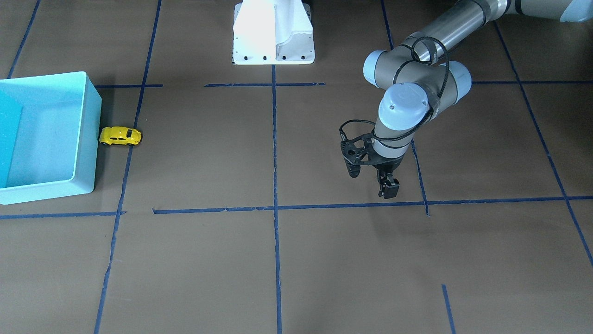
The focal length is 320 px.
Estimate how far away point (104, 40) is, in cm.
103.6
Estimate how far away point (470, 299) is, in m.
0.76
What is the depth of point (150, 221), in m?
0.81
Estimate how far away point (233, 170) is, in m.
0.88
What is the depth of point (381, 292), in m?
0.76
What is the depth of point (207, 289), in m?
0.75
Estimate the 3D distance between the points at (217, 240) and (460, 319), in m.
0.60
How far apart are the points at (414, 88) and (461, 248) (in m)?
0.48
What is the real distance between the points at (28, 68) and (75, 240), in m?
0.59
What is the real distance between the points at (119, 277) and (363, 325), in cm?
57.9
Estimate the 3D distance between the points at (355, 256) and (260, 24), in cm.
73.7
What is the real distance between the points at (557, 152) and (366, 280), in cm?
69.7
